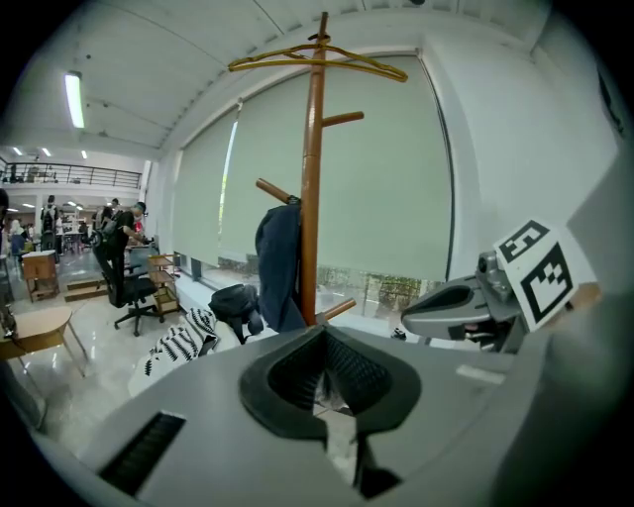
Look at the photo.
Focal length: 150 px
the spot at <332, 283> depth value (cm) = 111.7
the jacket at <277, 262> depth value (cm) = 20.6
the pole at <313, 178> depth value (cm) = 23.8
the spot at <310, 291> depth value (cm) = 25.7
the spot at <225, 191> depth value (cm) = 121.5
